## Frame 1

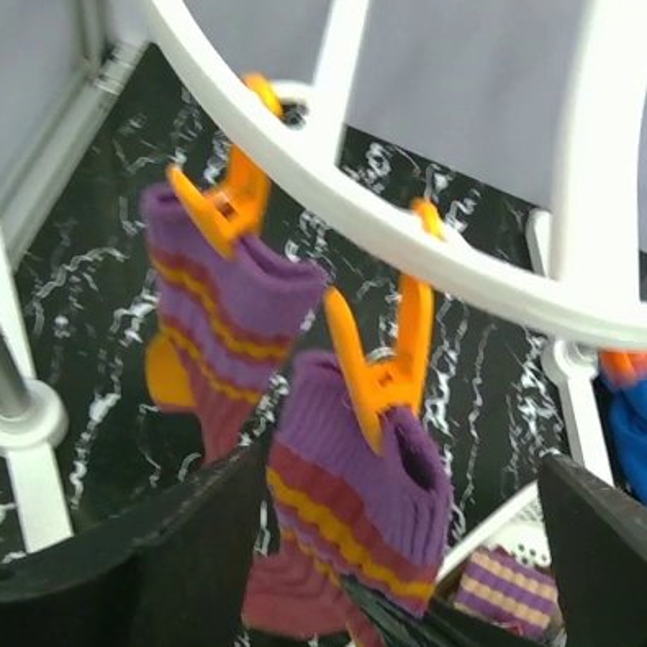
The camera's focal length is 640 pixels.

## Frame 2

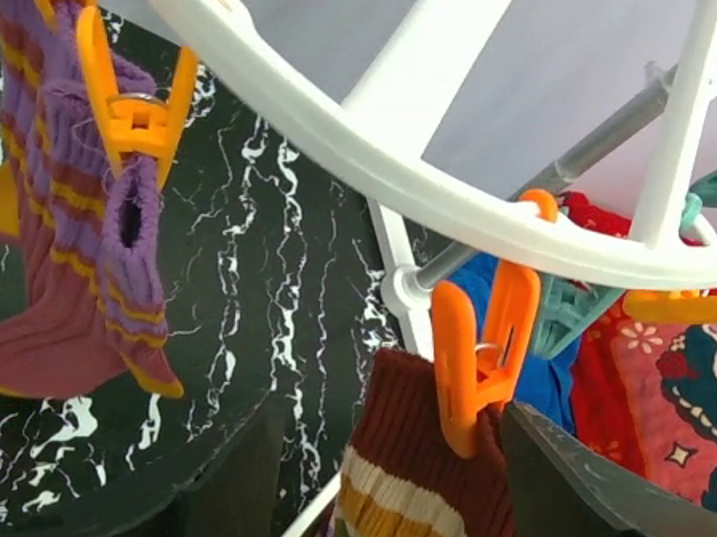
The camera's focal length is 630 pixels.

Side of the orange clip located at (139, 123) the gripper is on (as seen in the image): right
